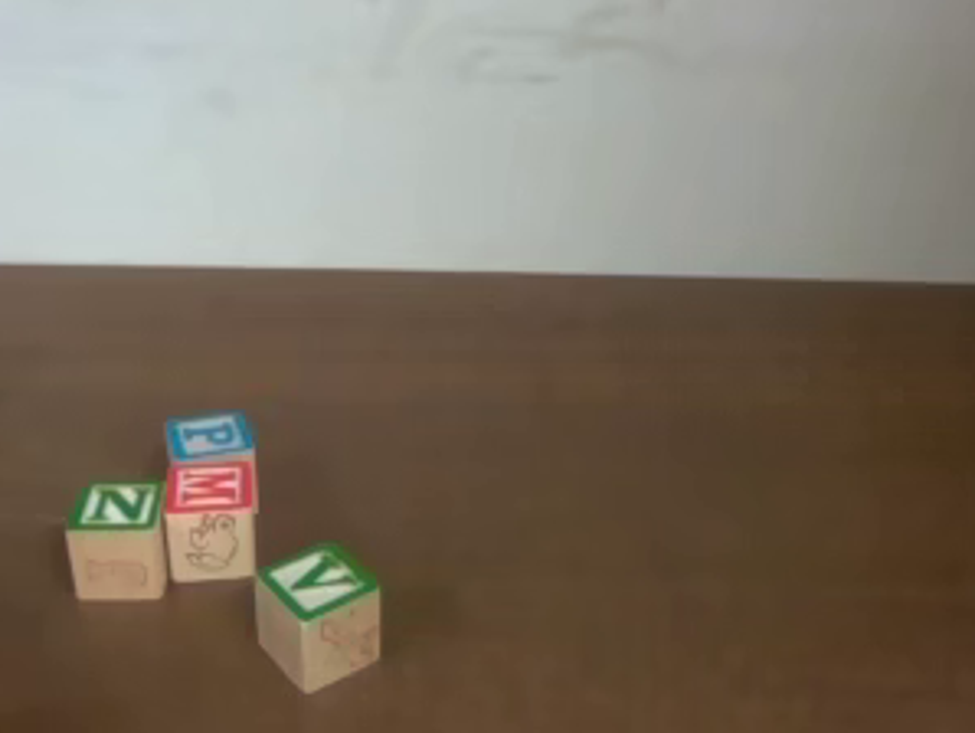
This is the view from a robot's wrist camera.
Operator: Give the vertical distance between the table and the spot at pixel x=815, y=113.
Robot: about 100 mm
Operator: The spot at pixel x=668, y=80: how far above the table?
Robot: about 116 mm
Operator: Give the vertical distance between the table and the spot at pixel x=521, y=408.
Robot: about 0 mm
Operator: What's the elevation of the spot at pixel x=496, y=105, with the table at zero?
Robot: about 101 mm
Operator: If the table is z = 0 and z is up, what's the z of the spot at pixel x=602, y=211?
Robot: about 40 mm
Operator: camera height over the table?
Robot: about 247 mm
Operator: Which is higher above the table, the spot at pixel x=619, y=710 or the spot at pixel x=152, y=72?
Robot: the spot at pixel x=152, y=72
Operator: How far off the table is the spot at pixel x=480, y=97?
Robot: about 105 mm
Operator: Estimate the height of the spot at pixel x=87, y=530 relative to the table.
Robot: about 29 mm
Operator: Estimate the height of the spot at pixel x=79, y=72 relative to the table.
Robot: about 115 mm
